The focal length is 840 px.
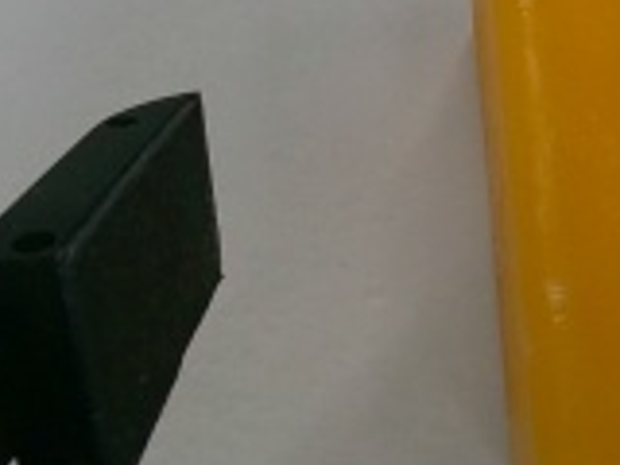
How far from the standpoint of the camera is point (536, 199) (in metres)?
0.12

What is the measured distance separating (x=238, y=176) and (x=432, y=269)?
0.05 meters

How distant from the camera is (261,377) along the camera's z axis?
188 mm

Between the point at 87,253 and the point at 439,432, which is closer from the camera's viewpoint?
the point at 87,253

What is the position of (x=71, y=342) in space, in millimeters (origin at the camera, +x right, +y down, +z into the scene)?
(-20, 9, 78)

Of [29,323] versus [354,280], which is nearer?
[29,323]

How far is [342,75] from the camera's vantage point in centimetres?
20.1

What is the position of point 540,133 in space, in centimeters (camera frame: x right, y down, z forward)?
(3.4, -1.5, 12.1)

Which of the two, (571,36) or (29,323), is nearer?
(29,323)

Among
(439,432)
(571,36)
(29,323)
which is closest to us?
(29,323)

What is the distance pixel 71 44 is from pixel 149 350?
0.464ft

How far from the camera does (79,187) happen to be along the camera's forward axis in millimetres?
86

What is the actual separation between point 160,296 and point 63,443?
0.02 metres

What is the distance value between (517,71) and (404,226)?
70 mm

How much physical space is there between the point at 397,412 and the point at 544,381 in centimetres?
7.1

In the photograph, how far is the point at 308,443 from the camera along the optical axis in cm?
18.3

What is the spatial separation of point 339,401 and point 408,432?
16 mm

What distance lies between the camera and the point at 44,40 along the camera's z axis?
0.706 feet

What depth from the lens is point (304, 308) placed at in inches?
7.49

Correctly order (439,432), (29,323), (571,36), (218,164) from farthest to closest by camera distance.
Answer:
(218,164), (439,432), (571,36), (29,323)

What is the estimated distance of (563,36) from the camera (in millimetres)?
124

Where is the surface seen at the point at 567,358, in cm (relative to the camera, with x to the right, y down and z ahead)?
(3.6, 1.7, 11.4)

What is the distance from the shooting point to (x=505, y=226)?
130 mm
